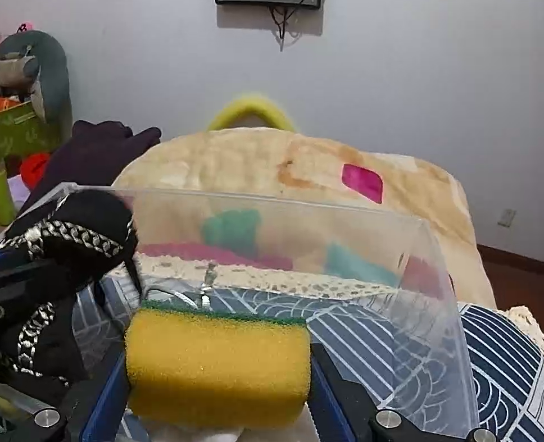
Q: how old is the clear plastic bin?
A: can't tell from the photo
Q: closest to cam between the spot at (167, 285) and the folded cream blanket located at (280, 164)?
A: The spot at (167, 285).
Q: How far is the spot at (309, 276) from me, looking through this camera?
A: 9.7 inches.
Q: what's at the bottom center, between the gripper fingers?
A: It's a yellow sponge with a dark green layer on top.
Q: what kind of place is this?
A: indoors, room with a plain pale wall
